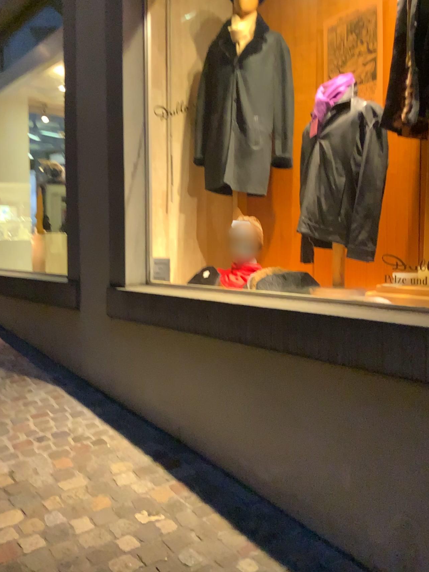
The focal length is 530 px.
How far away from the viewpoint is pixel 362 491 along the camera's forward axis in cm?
190

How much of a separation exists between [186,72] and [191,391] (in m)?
2.04

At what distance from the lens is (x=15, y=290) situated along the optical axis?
174 inches

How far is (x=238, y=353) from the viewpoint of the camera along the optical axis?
2.34 m

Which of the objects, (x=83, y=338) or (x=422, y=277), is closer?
(x=422, y=277)

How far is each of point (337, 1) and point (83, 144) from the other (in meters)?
1.71

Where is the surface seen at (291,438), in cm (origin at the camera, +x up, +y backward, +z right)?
(-62, -217, 31)

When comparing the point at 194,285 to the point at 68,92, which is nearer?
the point at 194,285

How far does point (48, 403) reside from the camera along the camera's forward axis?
3.16 meters

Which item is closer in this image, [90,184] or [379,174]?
[379,174]

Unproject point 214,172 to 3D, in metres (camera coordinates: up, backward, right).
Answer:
(0.66, -3.08, 0.00)

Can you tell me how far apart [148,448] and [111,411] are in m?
0.49

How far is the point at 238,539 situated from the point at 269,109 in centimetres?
226

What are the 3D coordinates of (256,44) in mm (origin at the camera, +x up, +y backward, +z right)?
(1399, -3037, 244)

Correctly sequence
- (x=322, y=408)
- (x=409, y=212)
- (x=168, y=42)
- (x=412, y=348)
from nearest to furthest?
(x=412, y=348)
(x=322, y=408)
(x=409, y=212)
(x=168, y=42)

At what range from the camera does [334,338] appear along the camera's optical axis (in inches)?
75.8

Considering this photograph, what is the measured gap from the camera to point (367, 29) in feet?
9.07

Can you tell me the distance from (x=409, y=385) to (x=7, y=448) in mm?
1932

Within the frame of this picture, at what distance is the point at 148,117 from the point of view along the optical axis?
3097 mm

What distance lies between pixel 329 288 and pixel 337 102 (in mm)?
942

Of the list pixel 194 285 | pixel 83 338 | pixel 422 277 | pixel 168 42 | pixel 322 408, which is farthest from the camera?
pixel 83 338

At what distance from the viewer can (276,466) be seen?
87.4 inches

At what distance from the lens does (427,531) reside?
1.69 meters
